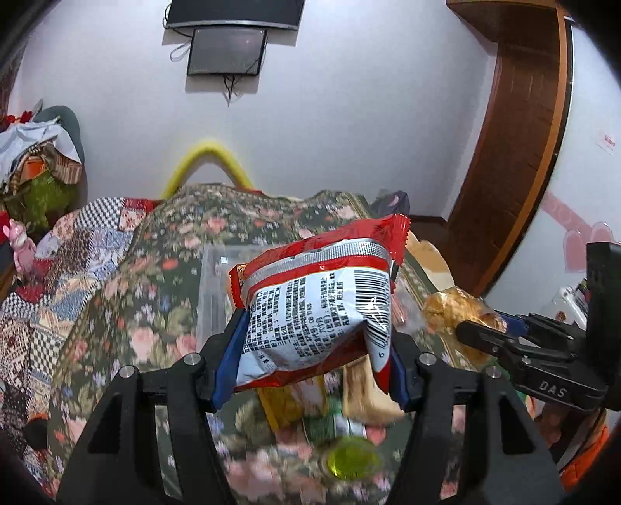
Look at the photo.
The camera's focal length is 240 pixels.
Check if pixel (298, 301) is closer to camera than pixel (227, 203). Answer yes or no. Yes.
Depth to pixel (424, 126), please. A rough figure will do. 1502 mm.
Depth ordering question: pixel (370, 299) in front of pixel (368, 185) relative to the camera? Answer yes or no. Yes.
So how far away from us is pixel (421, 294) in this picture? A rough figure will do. 400 mm.
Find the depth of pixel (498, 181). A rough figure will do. 1464 mm.
